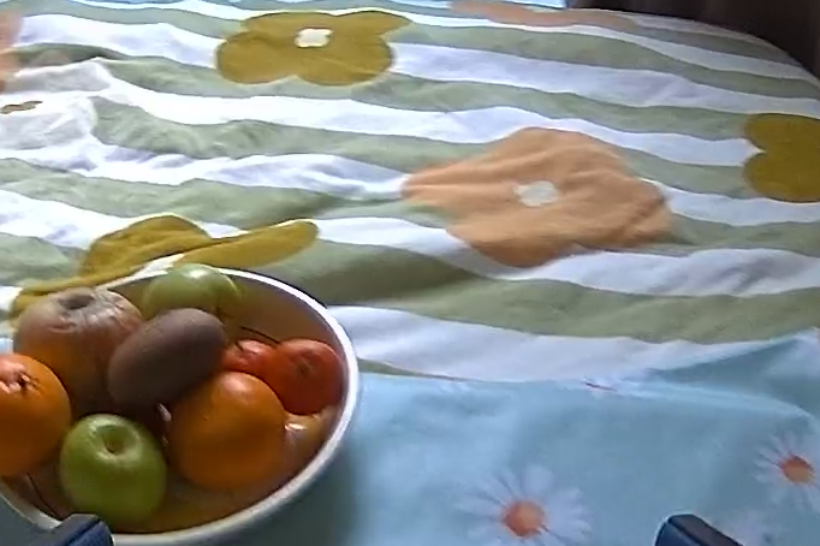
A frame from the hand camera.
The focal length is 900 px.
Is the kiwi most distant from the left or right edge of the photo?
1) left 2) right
2

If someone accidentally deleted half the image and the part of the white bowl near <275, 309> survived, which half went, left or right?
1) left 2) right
2

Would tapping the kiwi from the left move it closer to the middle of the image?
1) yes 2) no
1

